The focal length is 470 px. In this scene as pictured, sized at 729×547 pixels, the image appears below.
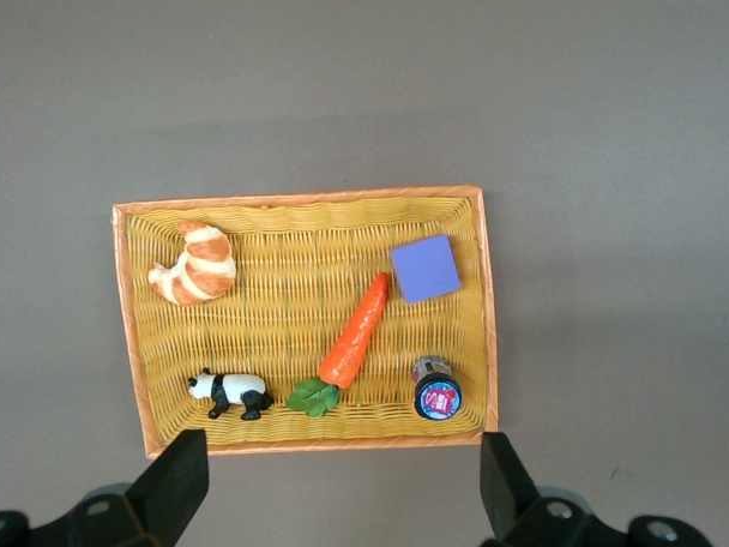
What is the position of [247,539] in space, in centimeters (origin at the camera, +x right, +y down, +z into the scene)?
(-15.0, 34.2, 58.9)

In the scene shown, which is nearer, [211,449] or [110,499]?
[110,499]

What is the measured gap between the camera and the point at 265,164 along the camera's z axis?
0.55 metres

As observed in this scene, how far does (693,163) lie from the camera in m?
0.54

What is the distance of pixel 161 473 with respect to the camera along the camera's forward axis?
0.403 feet

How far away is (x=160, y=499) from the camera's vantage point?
0.391 ft

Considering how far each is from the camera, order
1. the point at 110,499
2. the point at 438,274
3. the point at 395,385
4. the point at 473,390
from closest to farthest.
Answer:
the point at 110,499 < the point at 438,274 < the point at 473,390 < the point at 395,385

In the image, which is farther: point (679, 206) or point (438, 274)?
point (679, 206)

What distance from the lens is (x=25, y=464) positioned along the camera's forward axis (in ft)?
1.91

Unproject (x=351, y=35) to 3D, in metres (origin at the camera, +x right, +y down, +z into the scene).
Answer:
(-0.014, -0.273, 0.537)

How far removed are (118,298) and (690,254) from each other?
27.38 inches

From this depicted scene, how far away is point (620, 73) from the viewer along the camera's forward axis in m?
0.54

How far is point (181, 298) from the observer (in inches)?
20.40

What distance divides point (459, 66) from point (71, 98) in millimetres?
452

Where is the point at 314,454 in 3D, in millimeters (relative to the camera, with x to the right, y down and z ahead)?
(-62, 227, 579)

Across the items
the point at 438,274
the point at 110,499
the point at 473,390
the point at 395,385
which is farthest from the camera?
the point at 395,385

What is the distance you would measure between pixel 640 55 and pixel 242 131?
0.47m

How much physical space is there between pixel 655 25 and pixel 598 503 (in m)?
0.58

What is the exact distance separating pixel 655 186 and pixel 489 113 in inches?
8.56

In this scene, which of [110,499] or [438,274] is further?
[438,274]

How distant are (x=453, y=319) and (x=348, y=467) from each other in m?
0.23

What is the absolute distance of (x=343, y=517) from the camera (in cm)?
58.6

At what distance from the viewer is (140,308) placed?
0.52 meters
